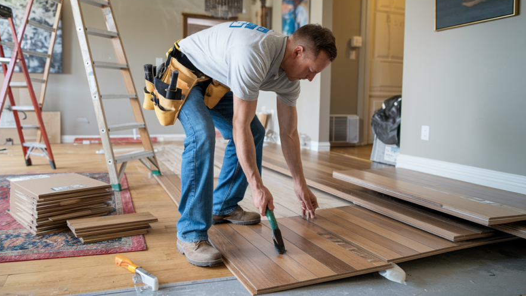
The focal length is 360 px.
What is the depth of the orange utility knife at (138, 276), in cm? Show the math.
Opposite edges: (115, 260), (158, 288)
True span across the view ≈ 18.6 cm
Span in the image = √((158 − 115)² + (288 − 260)²) = 51 px
Depth = focal length × true span ÷ span in the image = 360 × 18.6 ÷ 51 = 131.3 cm
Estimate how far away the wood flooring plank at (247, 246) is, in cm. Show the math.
Opposite edges: (212, 227), (288, 279)
True span across the view ≈ 36.4 cm
Span in the image = √((288 − 212)² + (279 − 227)²) = 92 px
Depth = focal length × true span ÷ span in the image = 360 × 36.4 ÷ 92 = 142.4 cm
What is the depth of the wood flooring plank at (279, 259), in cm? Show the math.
Opposite edges: (235, 226), (311, 279)
True span across the view ≈ 37.3 cm
Span in the image = √((311 − 235)² + (279 − 226)²) = 93 px
Depth = focal length × true span ÷ span in the image = 360 × 37.3 ÷ 93 = 144.4 cm
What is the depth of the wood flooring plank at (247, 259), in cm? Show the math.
Opposite edges: (211, 227), (269, 290)
True span across the view ≈ 32.3 cm
Span in the image = √((269 − 211)² + (290 − 227)²) = 86 px
Depth = focal length × true span ÷ span in the image = 360 × 32.3 ÷ 86 = 135.2 cm
